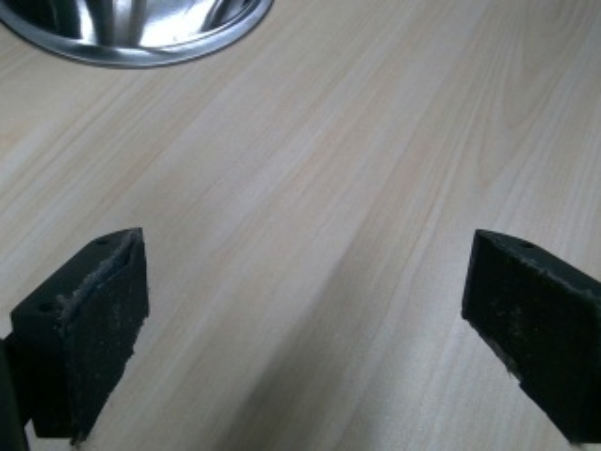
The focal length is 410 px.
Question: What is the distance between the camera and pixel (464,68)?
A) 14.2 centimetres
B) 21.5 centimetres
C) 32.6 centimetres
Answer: B

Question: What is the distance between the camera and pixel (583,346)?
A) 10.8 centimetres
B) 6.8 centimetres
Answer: B

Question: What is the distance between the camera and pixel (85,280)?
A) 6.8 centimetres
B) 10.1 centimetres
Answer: A

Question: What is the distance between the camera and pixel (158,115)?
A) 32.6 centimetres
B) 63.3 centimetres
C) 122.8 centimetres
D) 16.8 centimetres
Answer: D

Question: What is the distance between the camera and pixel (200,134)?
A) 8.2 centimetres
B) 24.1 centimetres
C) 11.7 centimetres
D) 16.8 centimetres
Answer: D

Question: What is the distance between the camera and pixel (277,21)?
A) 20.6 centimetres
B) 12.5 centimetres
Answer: A

